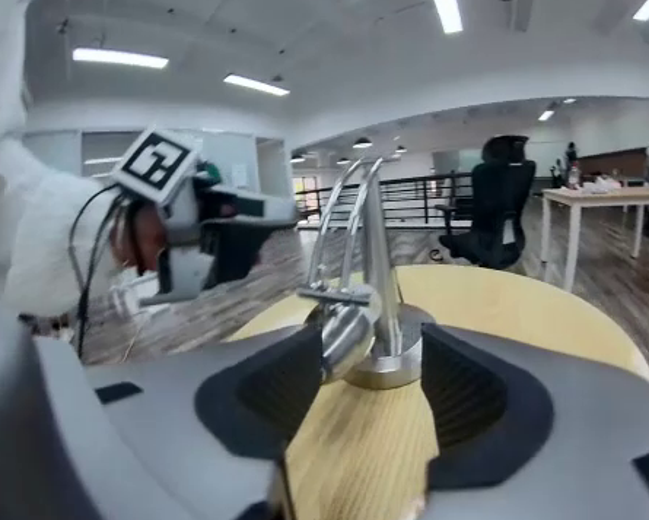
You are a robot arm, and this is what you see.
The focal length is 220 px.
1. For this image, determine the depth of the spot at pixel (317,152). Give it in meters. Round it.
Approx. 5.43 meters
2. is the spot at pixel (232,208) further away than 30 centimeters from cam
No
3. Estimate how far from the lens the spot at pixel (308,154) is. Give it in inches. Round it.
Approx. 213 inches
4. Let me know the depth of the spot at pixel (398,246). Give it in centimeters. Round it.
Approx. 309 centimeters
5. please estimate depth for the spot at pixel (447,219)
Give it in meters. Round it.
Approx. 1.38 meters
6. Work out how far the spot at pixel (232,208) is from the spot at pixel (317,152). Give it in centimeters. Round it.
Approx. 590 centimeters
